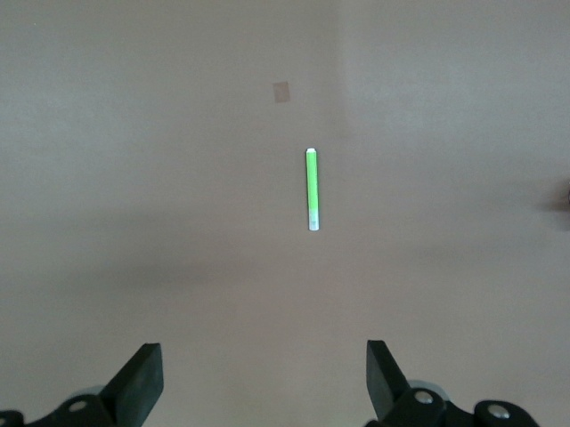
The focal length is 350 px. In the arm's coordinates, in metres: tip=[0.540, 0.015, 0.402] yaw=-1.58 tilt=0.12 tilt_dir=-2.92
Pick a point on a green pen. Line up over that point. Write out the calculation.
Green pen: at (312, 153)
Where the gripper would land: (274, 205)
Offset right in the picture ~ 0.062 m
Offset up in the picture ~ 0.083 m
Picture right, in the arm's axes = (cos(yaw), sin(yaw)) = (cos(-1.58), sin(-1.58)) = (-0.009, -1.000)
Picture up, in the arm's axes = (-sin(yaw), cos(yaw)) = (1.000, -0.009)
Move = offset right * picture right + offset up * picture up = 0.062 * (-0.009, -1.000) + 0.083 * (1.000, -0.009) = (0.082, -0.063) m
New position = tip + move = (0.540, 0.015) + (0.082, -0.063) = (0.622, -0.048) m
Length of the move = sqrt(0.082**2 + (-0.063)**2) = 0.103 m
Already lined up (within 0.02 m)? 0.103 >= 0.02, so no
